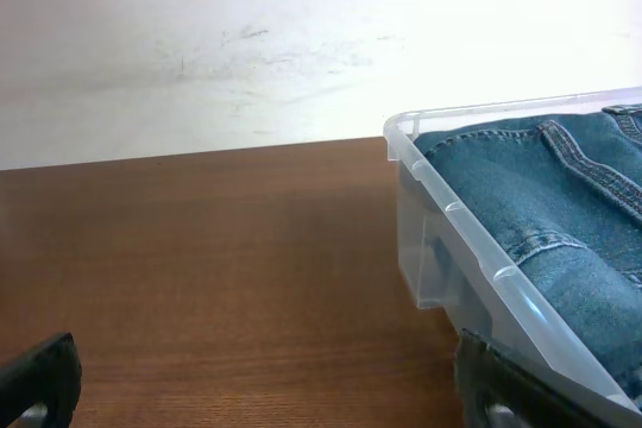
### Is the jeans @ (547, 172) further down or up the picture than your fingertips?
Up

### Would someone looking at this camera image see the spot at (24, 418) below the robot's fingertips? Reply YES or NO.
YES

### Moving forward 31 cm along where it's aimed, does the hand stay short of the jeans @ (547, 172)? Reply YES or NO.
NO

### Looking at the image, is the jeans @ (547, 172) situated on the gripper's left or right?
Right

